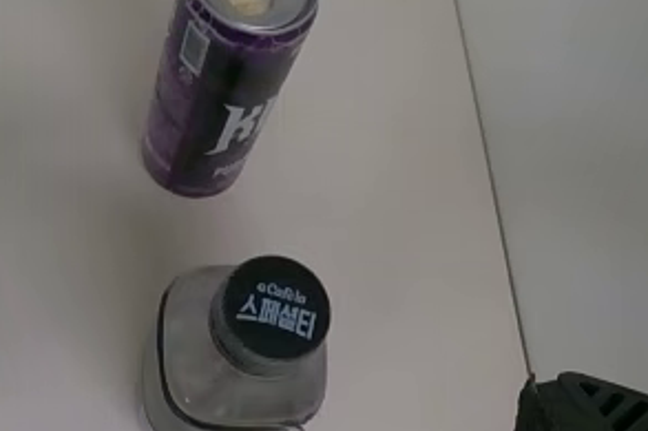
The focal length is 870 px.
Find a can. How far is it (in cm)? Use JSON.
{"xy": [246, 5], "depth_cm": 34.6}
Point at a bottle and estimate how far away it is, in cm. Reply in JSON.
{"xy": [237, 356], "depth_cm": 29.8}
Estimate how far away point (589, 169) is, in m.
0.456
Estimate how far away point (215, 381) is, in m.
0.319
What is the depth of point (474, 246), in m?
0.520
